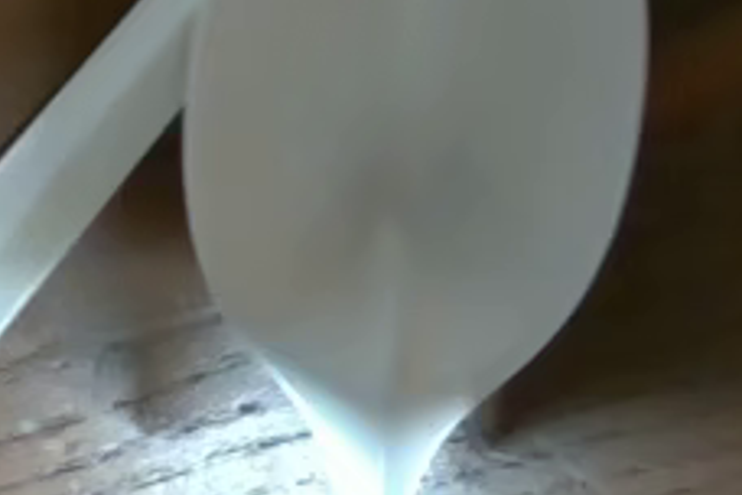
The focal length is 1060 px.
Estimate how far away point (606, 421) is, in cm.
10.7
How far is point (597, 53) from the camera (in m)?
0.087
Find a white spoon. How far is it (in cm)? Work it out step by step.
Pixel: (421, 43)
Opposite edges: (190, 211), (575, 308)
Size in pixels = sqrt((575 - 190)^2 + (308 - 211)^2) = 397 px
Real size ≈ 3.5 cm
Distance from the camera = focal length * real size / size in pixels = 1060 * 3.5 / 397 = 9.3 cm
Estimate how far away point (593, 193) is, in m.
0.090
